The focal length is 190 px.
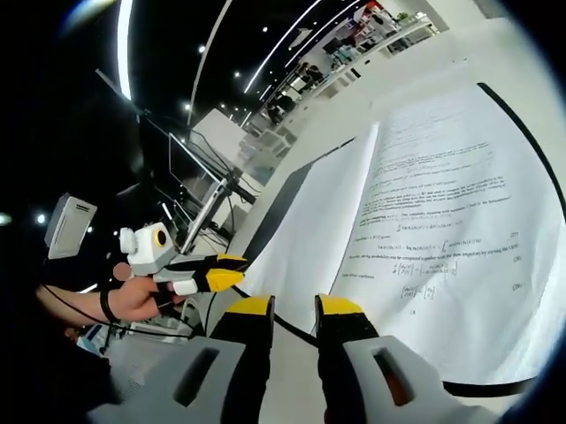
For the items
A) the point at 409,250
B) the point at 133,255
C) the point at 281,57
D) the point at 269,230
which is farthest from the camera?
the point at 281,57

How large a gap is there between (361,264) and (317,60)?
19.012 ft

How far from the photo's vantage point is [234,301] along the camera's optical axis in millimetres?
285

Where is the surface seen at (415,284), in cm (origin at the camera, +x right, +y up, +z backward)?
(7.4, -4.1, -8.7)

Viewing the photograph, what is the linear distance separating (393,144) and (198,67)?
147.17 inches

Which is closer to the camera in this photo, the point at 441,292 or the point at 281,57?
the point at 441,292

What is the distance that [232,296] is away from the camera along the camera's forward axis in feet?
1.00

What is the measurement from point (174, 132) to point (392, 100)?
601 mm

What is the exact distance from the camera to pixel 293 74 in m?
4.09

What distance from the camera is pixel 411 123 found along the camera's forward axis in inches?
6.86

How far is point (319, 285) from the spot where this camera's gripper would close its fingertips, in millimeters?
37

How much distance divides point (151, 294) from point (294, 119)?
2.82 metres

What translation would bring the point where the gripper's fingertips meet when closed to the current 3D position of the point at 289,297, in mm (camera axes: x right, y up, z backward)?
(-4, -22, -53)

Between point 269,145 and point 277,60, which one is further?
point 277,60

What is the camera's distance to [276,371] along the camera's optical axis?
0.418 ft

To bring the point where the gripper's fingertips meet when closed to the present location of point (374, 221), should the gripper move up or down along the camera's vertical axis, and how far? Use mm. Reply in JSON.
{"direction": "up", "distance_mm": 57}

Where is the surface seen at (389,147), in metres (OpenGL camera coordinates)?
(0.117, 0.080, -0.187)

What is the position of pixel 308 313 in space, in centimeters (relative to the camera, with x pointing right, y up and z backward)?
(1.6, -8.3, -14.4)

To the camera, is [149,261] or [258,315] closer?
[258,315]

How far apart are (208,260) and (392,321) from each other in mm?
258

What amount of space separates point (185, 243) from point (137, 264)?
0.962ft

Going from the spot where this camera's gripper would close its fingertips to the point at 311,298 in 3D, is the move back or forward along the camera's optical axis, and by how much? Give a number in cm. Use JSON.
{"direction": "forward", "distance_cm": 2.7}

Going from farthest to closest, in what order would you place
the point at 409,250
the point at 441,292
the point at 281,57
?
the point at 281,57 > the point at 409,250 > the point at 441,292

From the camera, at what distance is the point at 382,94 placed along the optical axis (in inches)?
13.22

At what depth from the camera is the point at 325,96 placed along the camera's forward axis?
2.29 metres

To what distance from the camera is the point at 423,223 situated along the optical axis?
0.347 feet

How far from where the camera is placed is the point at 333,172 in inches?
10.98
